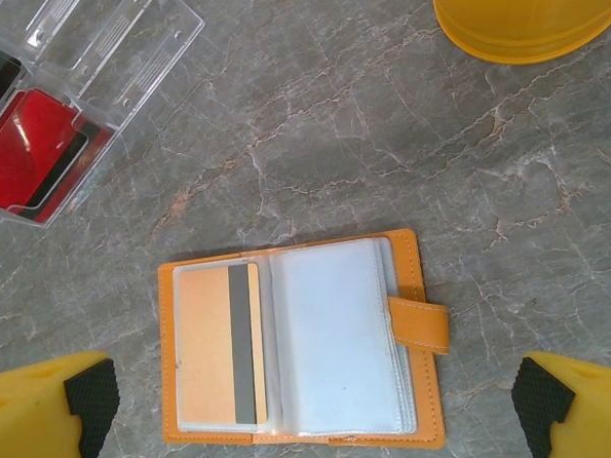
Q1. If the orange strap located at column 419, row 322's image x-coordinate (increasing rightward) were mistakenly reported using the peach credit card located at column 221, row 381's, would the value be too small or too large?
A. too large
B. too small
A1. B.

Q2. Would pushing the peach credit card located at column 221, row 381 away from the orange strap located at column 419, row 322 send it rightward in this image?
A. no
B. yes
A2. A.

